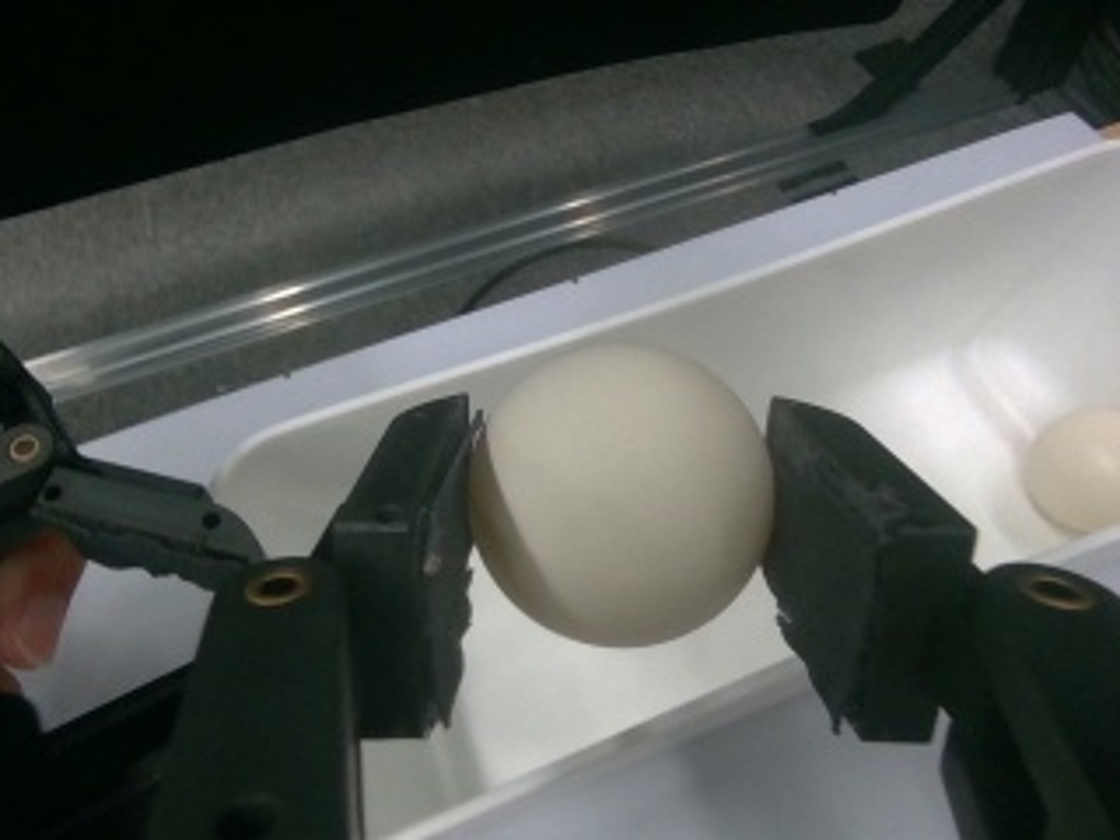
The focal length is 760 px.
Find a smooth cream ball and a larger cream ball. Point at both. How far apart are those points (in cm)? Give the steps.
Smooth cream ball: pixel (1100, 477), depth: about 23.0 cm
Larger cream ball: pixel (621, 474), depth: about 9.2 cm
Offset in the image plane: about 16.1 cm
Depth offset = 23.0 - 9.2 = 13.8 cm
Distance = sqrt(offset in the image plane^2 + depth offset^2) = sqrt(16.1^2 + 13.8^2) = 21.2 cm
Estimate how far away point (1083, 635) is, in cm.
6.2
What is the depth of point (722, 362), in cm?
23.2
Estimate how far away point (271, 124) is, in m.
1.16
